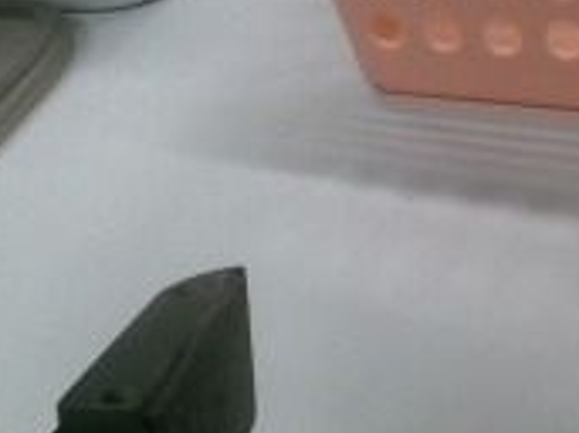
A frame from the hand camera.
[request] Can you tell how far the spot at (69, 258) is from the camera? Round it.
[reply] 20 cm
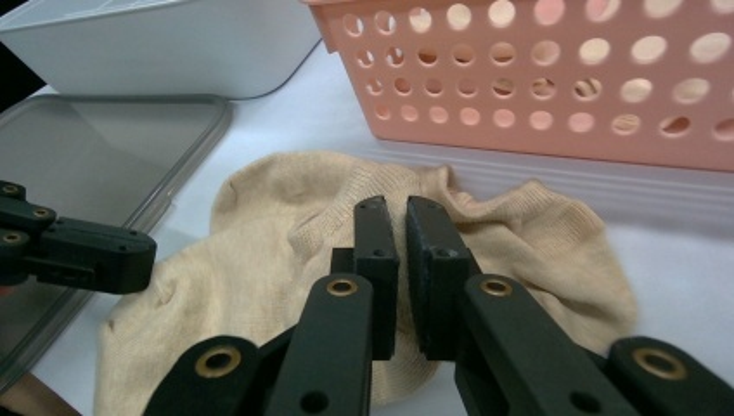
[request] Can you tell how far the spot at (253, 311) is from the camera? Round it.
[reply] 15 cm
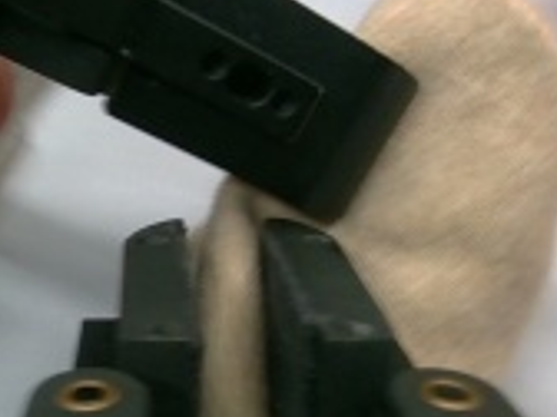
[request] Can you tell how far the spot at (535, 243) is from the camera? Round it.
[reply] 10 cm
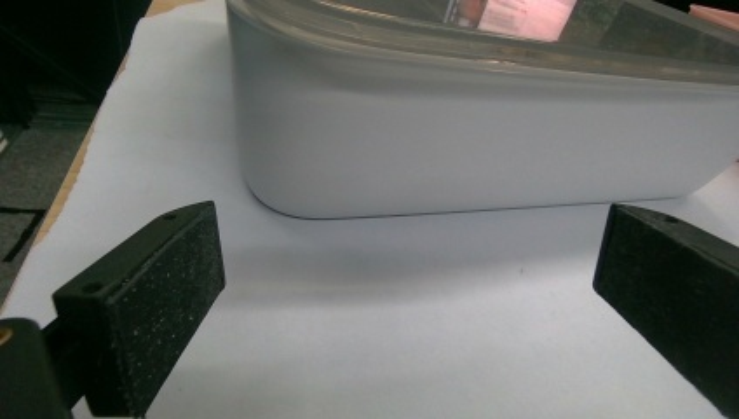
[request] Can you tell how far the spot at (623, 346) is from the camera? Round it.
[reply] 14 cm
